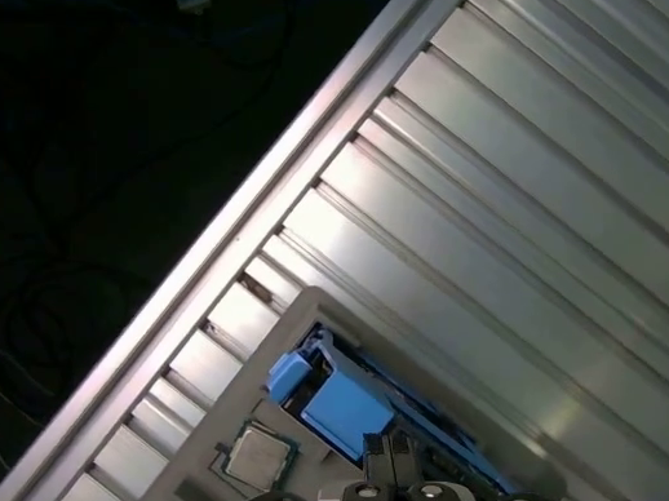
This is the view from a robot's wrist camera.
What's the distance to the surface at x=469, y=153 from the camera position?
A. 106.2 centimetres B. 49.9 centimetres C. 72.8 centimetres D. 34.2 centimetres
D. 34.2 centimetres

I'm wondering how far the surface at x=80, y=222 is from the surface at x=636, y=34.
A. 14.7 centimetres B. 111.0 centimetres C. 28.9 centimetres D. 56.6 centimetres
B. 111.0 centimetres

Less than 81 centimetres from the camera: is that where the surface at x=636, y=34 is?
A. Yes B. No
A. Yes

